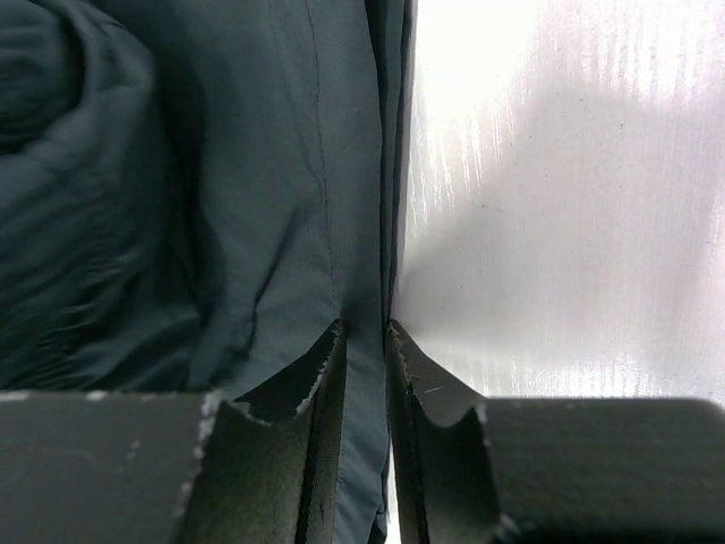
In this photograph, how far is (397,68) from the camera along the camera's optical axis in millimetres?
125

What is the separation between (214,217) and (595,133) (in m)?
0.144

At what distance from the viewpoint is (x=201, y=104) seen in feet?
0.557

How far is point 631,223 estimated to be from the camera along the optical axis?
0.336 feet

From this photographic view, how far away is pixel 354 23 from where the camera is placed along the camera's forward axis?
0.409ft

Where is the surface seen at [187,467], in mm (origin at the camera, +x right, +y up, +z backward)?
(-14, -15, -33)

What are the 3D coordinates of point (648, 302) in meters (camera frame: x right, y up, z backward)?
(0.067, -0.007, -0.107)

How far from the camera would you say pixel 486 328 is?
0.138 m

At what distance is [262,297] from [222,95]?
3.20 inches

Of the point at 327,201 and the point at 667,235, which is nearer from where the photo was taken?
the point at 667,235

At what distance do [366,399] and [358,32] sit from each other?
122mm

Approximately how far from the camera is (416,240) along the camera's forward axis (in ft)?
0.462

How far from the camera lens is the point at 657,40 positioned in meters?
0.087

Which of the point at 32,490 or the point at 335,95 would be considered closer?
the point at 32,490

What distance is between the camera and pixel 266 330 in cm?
19.2

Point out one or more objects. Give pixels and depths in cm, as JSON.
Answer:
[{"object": "dark shorts", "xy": [227, 204], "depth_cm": 17.9}]

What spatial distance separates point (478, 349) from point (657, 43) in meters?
0.092
